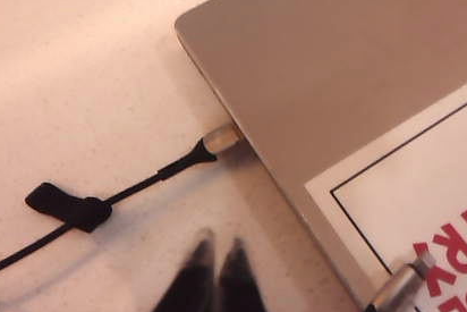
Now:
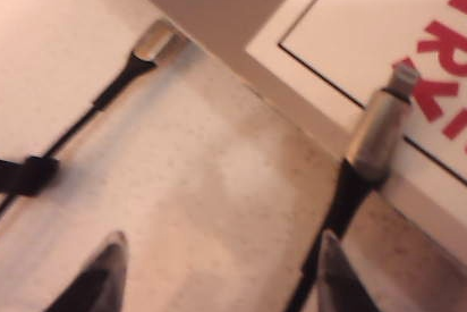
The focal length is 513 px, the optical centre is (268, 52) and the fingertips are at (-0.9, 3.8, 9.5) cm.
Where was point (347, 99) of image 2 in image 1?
[375, 255]
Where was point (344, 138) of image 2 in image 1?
[367, 286]
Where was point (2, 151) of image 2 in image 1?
[53, 177]
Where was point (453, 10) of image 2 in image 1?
[463, 221]
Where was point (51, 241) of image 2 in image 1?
[83, 272]
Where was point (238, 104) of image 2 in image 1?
[274, 217]
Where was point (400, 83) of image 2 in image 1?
[423, 265]
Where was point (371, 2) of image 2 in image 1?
[406, 189]
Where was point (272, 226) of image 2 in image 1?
out of view
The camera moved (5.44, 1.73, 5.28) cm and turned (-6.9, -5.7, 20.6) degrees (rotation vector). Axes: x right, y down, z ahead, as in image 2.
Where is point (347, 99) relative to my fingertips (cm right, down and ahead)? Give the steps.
Same point in image 1: (375, 255)
Lens distortion: small
Corrected for the turn = (375, 255) rotated by (6.9, 5.7, -20.6) degrees = (478, 134)
Shift in x = 478 - 347 = 131 px
Pixels from centre = 478 - 268 = 210 px
Depth = (focal length × move right - pixels from centre × move ahead) / shift = (513 × 5.44 - 210 × 5.28) / 131 = (2790.72 - 1108.8) / 131 = 1681.92 / 131 = 12.8 cm
Right of the camera = (x - centre x) × depth / focal length = (347 - 268) × 12.8 / 513 = 2.0 cm
Down from the camera = (y - centre y) × depth / focal length = (99 - 52) × 12.8 / 513 = 1.2 cm
From the fingertips = (right, down, depth) - fingertips = (2.0, 1.2, 12.8) - (-0.9, 3.8, 9.5) = (2.9, -2.6, 3.3) cm
Between the fingers? no
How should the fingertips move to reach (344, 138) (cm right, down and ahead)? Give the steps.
Same point in image 1: (367, 286)
Lens distortion: small
Corrected for the turn = (367, 286) rotated by (6.9, 5.7, -20.6) degrees = (480, 165)
Shift in x = 480 - 344 = 136 px
Pixels from centre = 480 - 268 = 212 px
Depth = (focal length × move right - pixels from centre × move ahead) / shift = (513 × 5.44 - 212 × 5.28) / 136 = (2790.72 - 1119.36) / 136 = 1671.36 / 136 = 12.3 cm
Right of the camera = (x - centre x) × depth / focal length = (344 - 268) × 12.3 / 513 = 1.8 cm
Down from the camera = (y - centre y) × depth / focal length = (138 - 52) × 12.3 / 513 = 2.1 cm
From the fingertips = (right, down, depth) - fingertips = (1.8, 2.1, 12.3) - (-0.9, 3.8, 9.5) = (2.7, -1.7, 2.8) cm
Between the fingers? no
